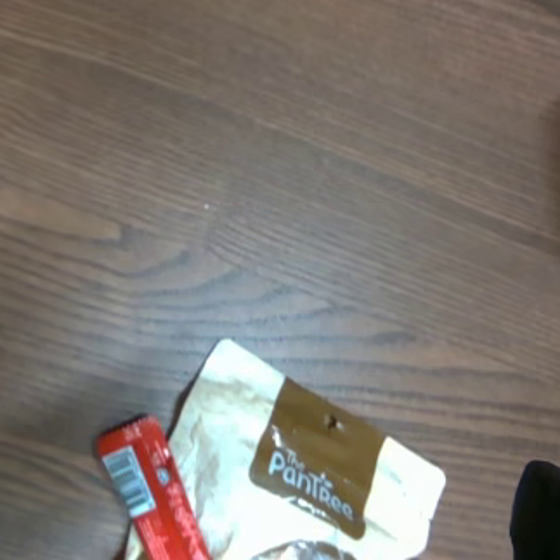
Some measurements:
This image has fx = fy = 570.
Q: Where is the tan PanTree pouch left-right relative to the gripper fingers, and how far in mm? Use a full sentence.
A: The sideways correction needed to align the end effector with the tan PanTree pouch is 55mm right.
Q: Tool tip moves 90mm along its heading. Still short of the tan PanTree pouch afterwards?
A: Yes.
